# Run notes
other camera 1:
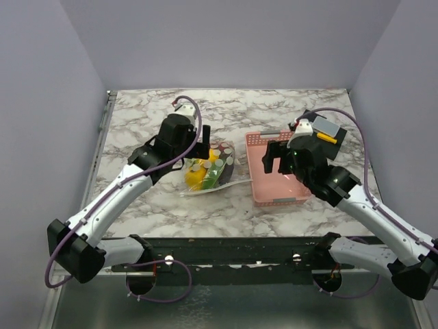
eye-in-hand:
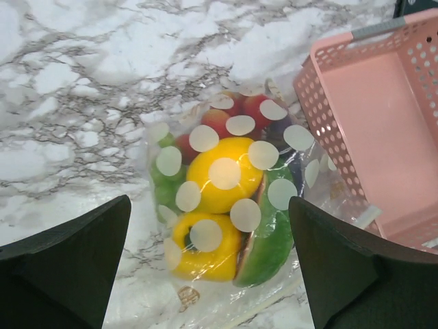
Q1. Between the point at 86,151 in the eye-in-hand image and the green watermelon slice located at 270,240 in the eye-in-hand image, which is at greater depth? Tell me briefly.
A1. the point at 86,151 in the eye-in-hand image

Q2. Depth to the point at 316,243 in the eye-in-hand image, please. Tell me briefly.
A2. I'd say 10.8 cm.

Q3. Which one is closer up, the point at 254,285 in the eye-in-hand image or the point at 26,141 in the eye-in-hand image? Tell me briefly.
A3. Going with the point at 254,285 in the eye-in-hand image.

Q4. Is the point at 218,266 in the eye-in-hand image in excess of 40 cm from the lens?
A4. no

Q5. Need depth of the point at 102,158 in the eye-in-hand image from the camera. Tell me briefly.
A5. Roughly 35.9 cm from the viewpoint.

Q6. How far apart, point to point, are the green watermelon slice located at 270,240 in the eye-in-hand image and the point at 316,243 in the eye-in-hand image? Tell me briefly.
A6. My estimate is 14.4 cm.

